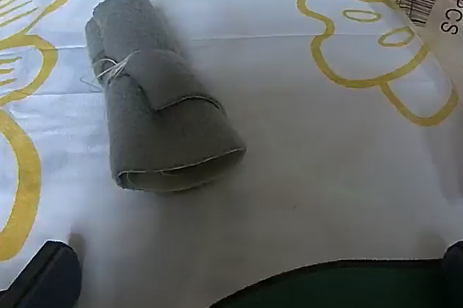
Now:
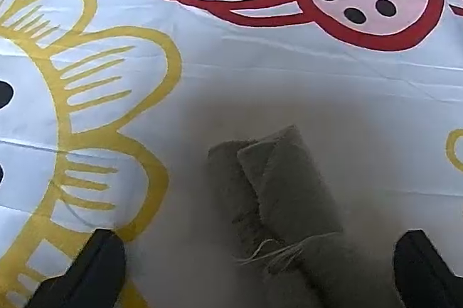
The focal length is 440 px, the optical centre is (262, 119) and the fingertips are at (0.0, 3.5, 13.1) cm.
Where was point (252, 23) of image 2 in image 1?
out of view
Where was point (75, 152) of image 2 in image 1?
out of view
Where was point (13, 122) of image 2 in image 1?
out of view
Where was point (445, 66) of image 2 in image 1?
out of view
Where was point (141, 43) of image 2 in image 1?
out of view
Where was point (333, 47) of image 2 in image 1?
out of view
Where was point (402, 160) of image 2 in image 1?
[251, 15]
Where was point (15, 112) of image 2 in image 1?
out of view
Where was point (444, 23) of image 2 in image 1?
out of view
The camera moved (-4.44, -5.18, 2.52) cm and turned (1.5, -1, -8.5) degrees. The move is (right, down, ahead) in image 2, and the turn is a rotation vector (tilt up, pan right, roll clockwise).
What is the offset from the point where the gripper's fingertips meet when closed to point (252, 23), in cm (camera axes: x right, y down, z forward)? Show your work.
Same point in image 1: out of view, so can't triangulate
Estimated depth ~ 19.0 cm
Right of the camera = (x - centre x) * depth / focal length = (252 - 262) * 19.0 / 440 = -0.4 cm
Down from the camera = (y - centre y) * depth / focal length = (23 - 119) * 19.0 / 440 = -4.1 cm
Offset = (right, down, depth) - fingertips = (-0.4, -4.1, 19.0) - (0.0, 3.5, 13.1) = (-0.4, -7.6, 5.9) cm
Between the fingers? no
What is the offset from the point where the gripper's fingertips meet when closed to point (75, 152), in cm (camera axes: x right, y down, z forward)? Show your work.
Same point in image 1: out of view, so can't triangulate
Estimated depth ~ 14.1 cm
Right of the camera ~ -6.4 cm
Down from the camera ~ 1.1 cm
Offset = (right, down, depth) - fingertips = (-6.4, 1.1, 14.1) - (0.0, 3.5, 13.1) = (-6.4, -2.4, 1.0) cm
Between the fingers? no
